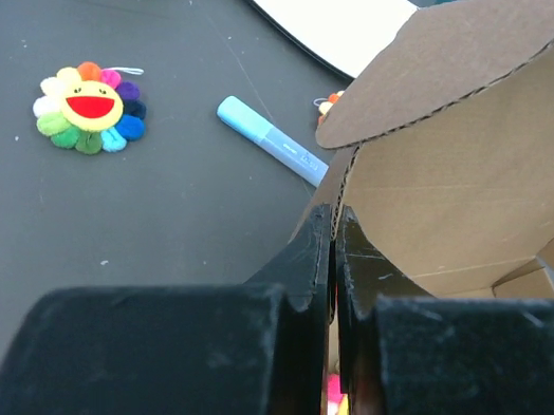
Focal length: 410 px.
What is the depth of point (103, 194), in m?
0.284
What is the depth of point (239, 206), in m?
0.325
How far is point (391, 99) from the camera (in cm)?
10.0
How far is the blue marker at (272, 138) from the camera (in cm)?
36.1
